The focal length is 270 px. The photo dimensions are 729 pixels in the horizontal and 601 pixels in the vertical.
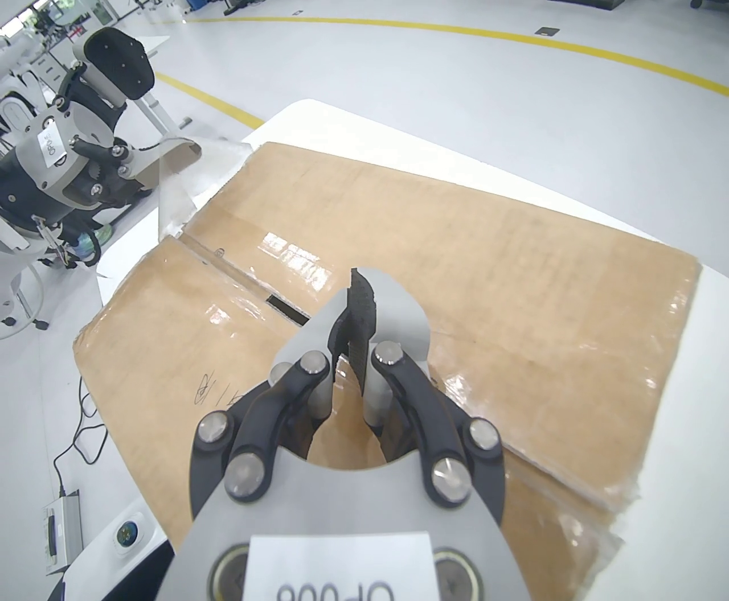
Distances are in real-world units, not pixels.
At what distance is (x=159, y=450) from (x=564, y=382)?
0.645 ft

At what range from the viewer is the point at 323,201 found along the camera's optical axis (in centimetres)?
19.2

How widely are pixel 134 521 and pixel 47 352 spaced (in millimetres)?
1496

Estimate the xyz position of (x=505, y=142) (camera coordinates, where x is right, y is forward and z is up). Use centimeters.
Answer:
(70.1, 119.6, 68.6)

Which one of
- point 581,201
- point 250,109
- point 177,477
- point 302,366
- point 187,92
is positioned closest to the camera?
point 302,366

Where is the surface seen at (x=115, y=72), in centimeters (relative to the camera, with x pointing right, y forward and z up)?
(-19.5, 20.7, 18.3)

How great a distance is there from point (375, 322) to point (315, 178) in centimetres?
14.8

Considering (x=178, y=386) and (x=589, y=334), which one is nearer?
(x=589, y=334)

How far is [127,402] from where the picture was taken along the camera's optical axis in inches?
6.38

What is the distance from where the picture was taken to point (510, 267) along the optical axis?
0.428ft

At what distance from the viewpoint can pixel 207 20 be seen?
12.434 ft

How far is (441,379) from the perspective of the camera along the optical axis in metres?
0.12

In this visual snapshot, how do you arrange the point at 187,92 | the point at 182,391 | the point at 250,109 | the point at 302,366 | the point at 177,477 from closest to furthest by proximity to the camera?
the point at 302,366 → the point at 177,477 → the point at 182,391 → the point at 250,109 → the point at 187,92

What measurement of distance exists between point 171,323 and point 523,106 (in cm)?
174.0

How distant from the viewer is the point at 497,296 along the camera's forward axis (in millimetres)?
126

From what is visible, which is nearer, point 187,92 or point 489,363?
point 489,363

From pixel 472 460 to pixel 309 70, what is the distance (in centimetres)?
265.5

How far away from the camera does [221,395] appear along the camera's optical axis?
0.15 m

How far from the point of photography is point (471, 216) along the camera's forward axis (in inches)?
5.92

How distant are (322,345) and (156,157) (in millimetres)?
183

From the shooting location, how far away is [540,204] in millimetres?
322

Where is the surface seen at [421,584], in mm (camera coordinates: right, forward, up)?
(12, 44, -51)
